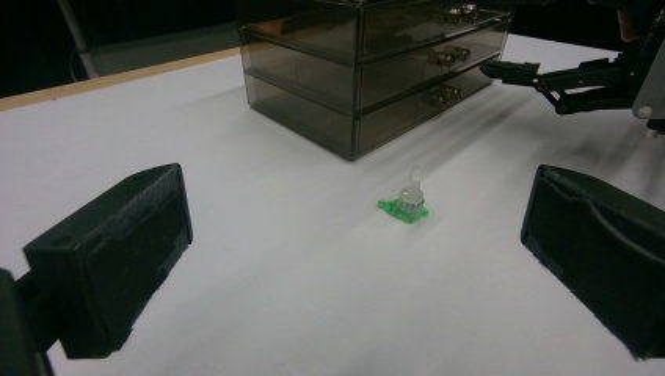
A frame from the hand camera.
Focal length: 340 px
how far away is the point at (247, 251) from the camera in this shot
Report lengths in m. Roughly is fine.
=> 0.18 meters
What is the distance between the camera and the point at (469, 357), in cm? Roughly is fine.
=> 14 centimeters
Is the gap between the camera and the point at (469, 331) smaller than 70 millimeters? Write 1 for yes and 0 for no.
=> 0
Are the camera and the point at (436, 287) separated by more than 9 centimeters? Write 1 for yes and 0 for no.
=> 1
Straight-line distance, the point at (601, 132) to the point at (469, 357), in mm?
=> 264 millimeters
